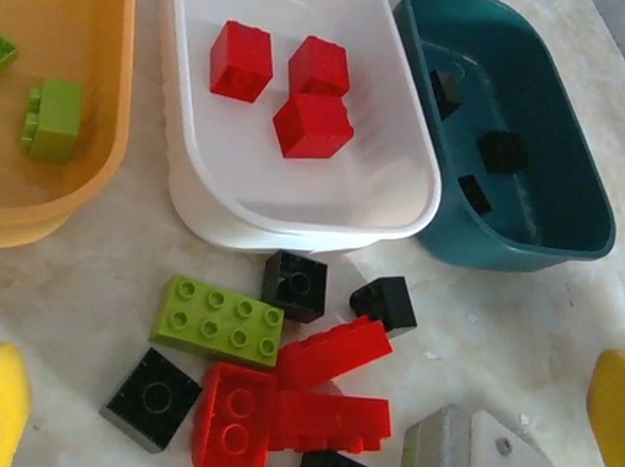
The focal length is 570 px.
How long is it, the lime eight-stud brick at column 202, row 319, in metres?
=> 0.064 m
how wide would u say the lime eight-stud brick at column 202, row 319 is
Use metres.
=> 0.032 m
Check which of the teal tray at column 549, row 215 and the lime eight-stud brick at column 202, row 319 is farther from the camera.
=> The teal tray
